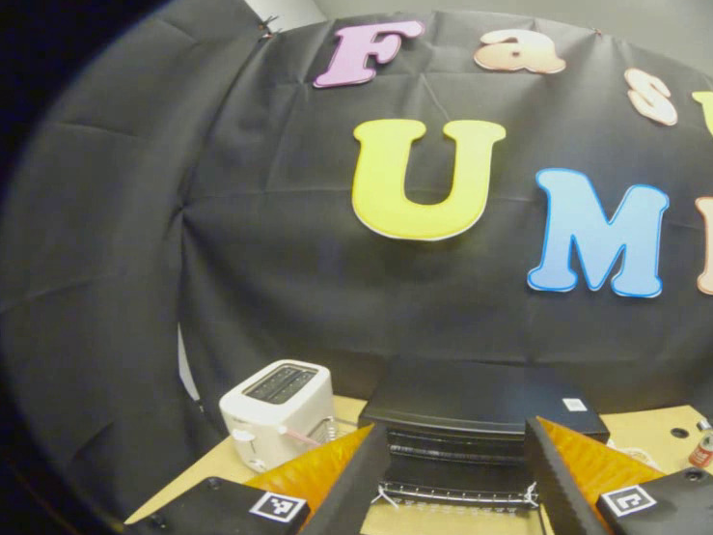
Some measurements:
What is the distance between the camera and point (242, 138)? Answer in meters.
roughly 0.796 m

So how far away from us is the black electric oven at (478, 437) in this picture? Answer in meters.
roughly 0.309 m

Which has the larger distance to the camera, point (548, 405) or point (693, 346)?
point (693, 346)

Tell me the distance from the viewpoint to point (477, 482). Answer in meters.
roughly 0.345 m

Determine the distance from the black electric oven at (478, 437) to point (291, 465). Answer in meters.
roughly 0.313 m

